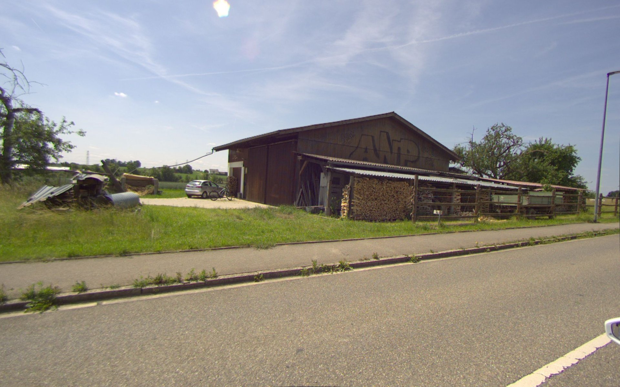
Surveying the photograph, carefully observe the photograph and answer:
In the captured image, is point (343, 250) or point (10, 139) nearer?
point (343, 250)

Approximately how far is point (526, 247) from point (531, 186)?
1858 cm

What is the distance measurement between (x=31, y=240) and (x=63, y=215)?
7.00 ft

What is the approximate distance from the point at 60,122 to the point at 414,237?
54.3 feet

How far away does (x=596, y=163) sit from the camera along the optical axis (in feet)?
59.2

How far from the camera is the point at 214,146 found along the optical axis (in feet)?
99.0

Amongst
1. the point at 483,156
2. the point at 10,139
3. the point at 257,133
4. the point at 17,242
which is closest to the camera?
the point at 17,242

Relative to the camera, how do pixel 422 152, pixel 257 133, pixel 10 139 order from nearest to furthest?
pixel 10 139 → pixel 257 133 → pixel 422 152

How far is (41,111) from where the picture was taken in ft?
51.9

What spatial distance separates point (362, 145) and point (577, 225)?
493 inches

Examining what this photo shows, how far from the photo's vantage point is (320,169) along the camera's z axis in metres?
18.2

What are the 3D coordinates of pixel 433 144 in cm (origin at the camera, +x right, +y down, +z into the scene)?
(1001, -409, 2636)

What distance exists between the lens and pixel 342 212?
50.8ft

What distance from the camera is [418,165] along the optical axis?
23.8 m

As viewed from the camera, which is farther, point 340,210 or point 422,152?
point 422,152

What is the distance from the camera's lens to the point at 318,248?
6.97m

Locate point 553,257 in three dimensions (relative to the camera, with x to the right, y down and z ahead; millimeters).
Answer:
(5983, 1470, 7870)

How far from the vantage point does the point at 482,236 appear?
10.0 m

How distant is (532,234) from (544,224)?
4748 mm

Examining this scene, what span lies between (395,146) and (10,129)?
22.2m

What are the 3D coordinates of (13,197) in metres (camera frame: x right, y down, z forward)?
(-8.54, 0.06, 9.08)

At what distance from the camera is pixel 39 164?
50.2ft
